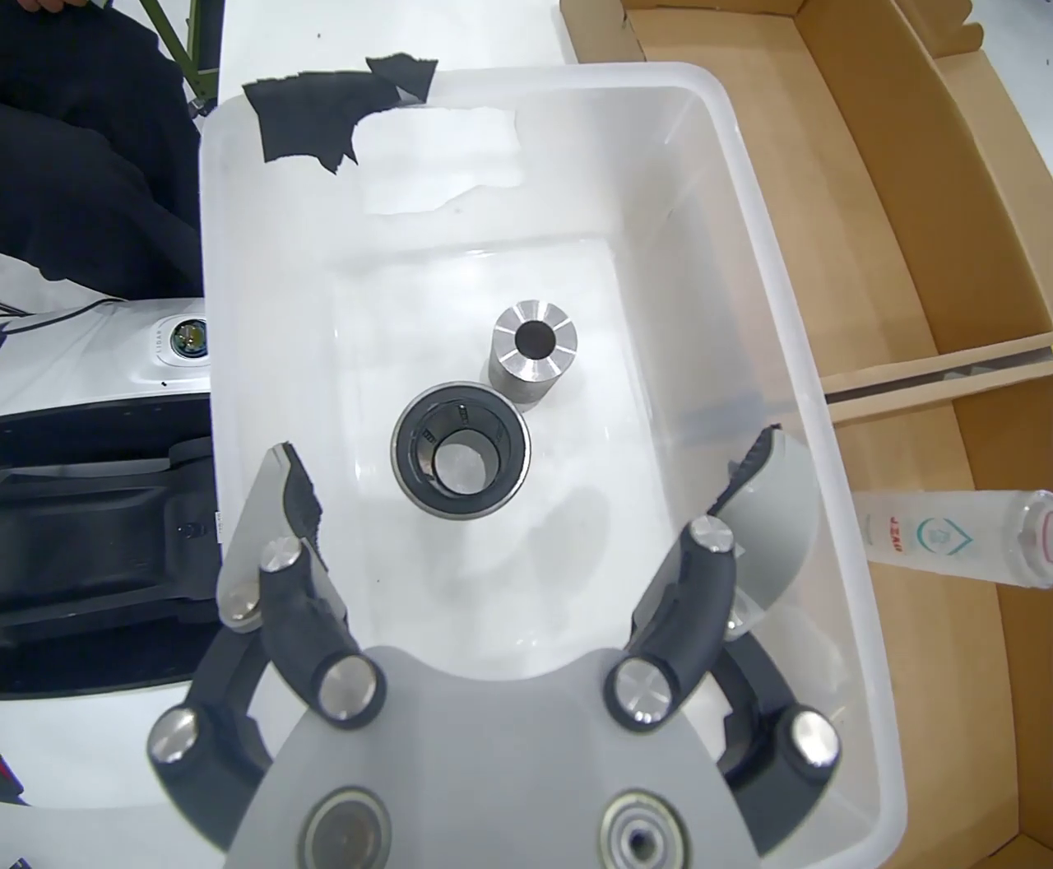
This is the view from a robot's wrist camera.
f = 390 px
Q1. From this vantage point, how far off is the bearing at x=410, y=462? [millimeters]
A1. 143 millimeters

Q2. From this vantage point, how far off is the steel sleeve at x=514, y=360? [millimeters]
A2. 171 millimeters

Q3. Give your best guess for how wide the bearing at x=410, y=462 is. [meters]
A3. 0.051 meters

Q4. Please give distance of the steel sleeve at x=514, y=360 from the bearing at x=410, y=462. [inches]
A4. 2.5 inches

